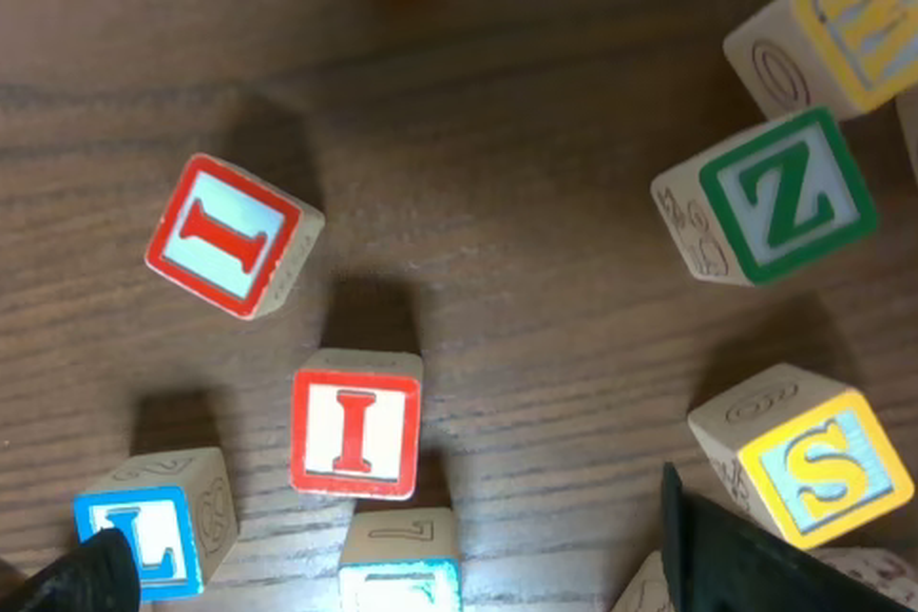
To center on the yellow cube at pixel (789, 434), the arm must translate right.
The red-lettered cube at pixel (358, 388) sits six centimetres from the gripper's fingertips.
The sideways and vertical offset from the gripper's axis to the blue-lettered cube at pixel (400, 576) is zero centimetres to the right and four centimetres down.
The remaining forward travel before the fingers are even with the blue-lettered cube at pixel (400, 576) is four centimetres.
